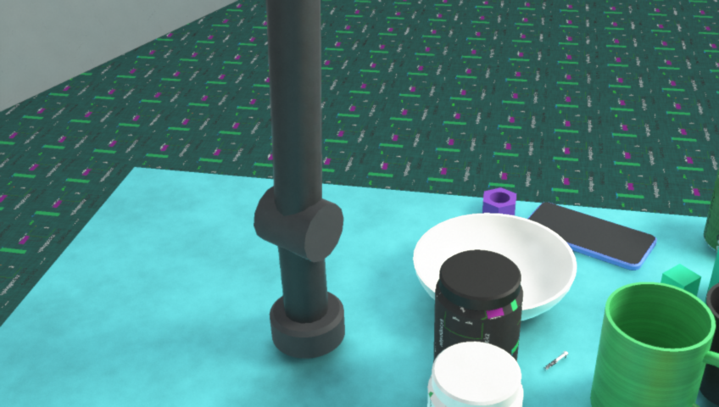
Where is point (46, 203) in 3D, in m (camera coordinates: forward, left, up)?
(2.530, 0.940, -0.001)

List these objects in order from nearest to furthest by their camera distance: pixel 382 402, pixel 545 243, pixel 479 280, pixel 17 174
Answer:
1. pixel 479 280
2. pixel 382 402
3. pixel 545 243
4. pixel 17 174

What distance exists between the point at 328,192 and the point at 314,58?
0.40 meters

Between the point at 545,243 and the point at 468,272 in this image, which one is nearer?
the point at 468,272

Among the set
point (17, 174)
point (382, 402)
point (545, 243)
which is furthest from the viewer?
point (17, 174)

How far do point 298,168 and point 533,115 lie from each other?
90.33 inches

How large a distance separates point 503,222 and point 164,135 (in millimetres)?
2116

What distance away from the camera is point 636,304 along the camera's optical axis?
2.435 feet

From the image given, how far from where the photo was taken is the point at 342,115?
2.94 meters

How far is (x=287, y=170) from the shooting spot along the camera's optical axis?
719mm

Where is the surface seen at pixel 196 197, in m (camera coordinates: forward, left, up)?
(1.065, 0.206, 0.008)

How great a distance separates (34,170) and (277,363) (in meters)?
2.13

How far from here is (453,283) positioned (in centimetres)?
71.6

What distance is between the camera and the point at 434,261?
0.91 m

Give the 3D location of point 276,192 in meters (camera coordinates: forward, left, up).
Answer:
(0.739, 0.072, 0.009)

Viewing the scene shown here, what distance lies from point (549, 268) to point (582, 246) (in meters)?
0.07

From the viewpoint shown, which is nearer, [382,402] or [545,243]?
[382,402]

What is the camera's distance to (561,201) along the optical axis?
2.45 m

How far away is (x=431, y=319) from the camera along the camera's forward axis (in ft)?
2.82

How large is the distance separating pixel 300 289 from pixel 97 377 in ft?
0.70

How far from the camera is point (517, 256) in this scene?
0.92 metres

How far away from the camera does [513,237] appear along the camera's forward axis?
0.93 meters

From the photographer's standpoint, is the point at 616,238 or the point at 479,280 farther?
the point at 616,238
